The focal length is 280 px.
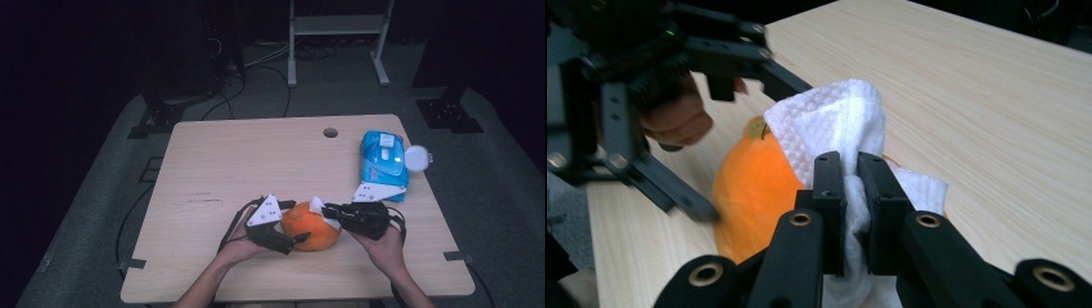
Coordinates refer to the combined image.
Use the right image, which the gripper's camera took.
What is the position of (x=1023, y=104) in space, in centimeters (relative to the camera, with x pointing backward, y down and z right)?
(-31.1, -5.7, 23.0)

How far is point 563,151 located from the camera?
0.400 feet

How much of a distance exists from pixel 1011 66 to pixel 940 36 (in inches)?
4.66

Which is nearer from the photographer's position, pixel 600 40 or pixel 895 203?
pixel 895 203

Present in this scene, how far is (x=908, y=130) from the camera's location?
11.76 inches

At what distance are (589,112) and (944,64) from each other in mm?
391

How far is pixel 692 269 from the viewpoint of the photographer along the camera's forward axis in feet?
0.182

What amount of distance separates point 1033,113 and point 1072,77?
0.099m

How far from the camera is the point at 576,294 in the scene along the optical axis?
0.285m

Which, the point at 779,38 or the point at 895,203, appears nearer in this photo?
the point at 895,203

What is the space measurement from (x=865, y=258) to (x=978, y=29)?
1.628ft

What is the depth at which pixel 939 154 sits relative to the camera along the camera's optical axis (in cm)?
27.1

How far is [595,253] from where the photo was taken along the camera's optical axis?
230 millimetres

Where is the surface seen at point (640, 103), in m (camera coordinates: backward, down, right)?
(-0.153, -0.029, -0.099)

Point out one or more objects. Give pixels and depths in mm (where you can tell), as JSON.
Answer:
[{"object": "fruit", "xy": [753, 192]}, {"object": "white wipe", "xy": [830, 121], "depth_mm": 128}]

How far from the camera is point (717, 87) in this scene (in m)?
0.186

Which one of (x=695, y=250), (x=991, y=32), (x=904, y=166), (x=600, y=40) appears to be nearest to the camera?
(x=600, y=40)

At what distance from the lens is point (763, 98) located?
0.363 meters
